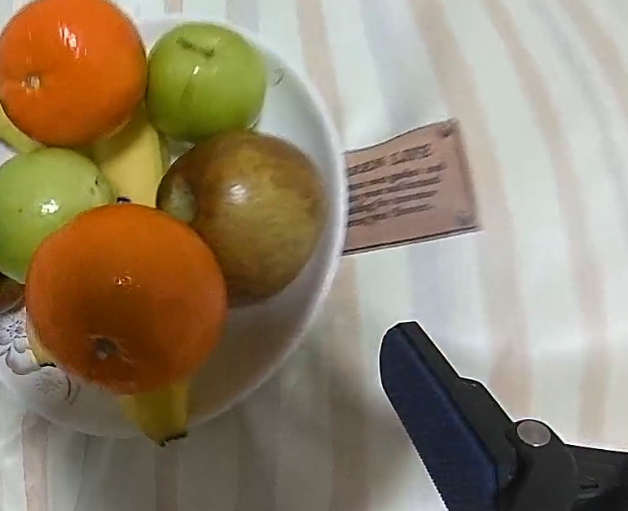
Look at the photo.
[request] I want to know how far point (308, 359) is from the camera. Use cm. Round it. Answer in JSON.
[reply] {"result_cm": 20}
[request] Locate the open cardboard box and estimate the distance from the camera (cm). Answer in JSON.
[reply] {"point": null, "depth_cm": null}
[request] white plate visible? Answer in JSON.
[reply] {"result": true}
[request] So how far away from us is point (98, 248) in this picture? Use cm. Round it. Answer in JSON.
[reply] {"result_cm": 13}
